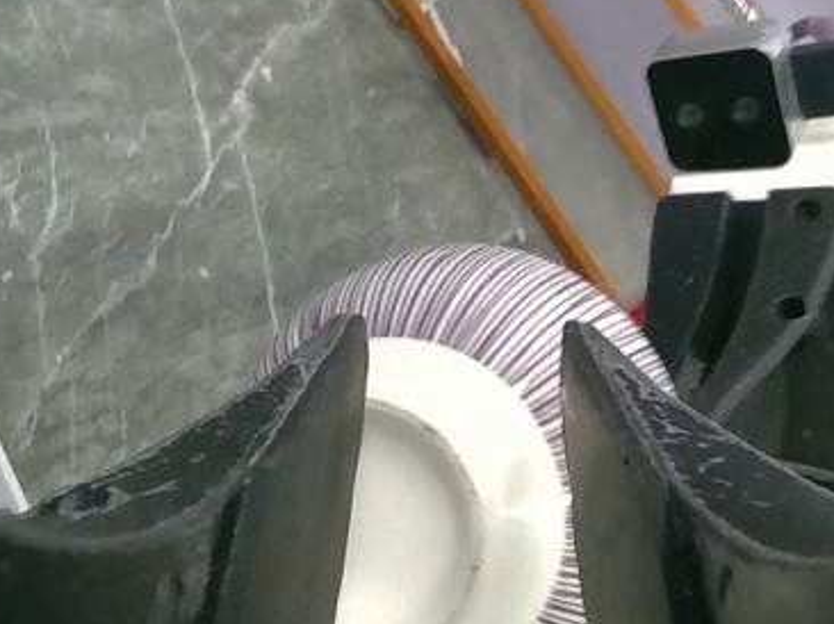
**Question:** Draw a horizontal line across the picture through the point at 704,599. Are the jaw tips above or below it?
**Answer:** above

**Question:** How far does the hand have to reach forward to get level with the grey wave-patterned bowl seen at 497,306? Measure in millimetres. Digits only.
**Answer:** 15

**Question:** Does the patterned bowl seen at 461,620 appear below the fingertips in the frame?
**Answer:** yes

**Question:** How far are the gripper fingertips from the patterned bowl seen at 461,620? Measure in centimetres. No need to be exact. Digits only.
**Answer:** 4

